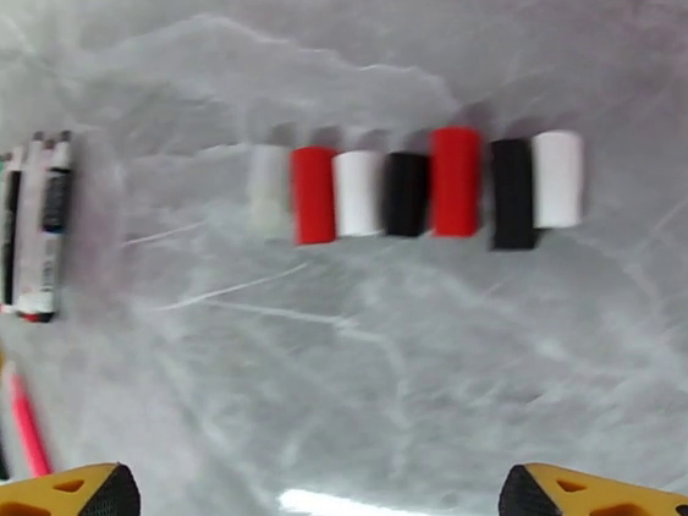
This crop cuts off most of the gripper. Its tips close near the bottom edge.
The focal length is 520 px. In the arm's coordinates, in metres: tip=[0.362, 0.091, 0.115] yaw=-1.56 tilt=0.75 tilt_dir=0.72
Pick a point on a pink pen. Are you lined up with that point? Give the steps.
Pink pen: pixel (22, 411)
Going straight down, the gripper lands at: (473, 389)
Gap right in the picture ≈ -0.342 m
Gap up in the picture ≈ -0.068 m
Picture right, in the arm's axes = (cos(yaw), sin(yaw)) = (cos(-1.56), sin(-1.56)) = (0.011, -1.000)
Picture up, in the arm's axes = (-sin(yaw), cos(yaw)) = (1.000, 0.011)
Move = gap right × picture right + gap up × picture up = -0.342 × (0.011, -1.000) + (-0.068) × (1.000, 0.011) = (-0.072, 0.341) m
Target = tip + move = (0.362, 0.091) + (-0.072, 0.341) = (0.290, 0.432) m
Distance to move = √((-0.072)² + 0.341²) = 0.349 m
Lined up (within 0.02 m)? 0.349 ≥ 0.02, so no
